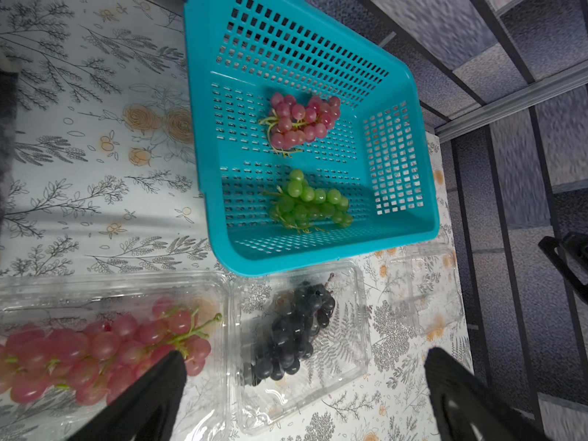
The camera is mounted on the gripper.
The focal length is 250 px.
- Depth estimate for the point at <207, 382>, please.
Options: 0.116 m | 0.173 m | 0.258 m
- 0.258 m
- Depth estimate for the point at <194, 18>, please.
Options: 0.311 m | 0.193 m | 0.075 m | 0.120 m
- 0.193 m
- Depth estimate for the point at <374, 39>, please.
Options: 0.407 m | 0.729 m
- 0.407 m
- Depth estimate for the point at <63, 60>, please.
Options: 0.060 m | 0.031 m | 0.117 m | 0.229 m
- 0.229 m
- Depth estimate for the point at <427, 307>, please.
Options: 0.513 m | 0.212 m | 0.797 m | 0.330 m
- 0.513 m
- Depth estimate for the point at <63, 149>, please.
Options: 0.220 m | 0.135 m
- 0.220 m
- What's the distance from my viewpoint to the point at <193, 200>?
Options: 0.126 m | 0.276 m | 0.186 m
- 0.276 m
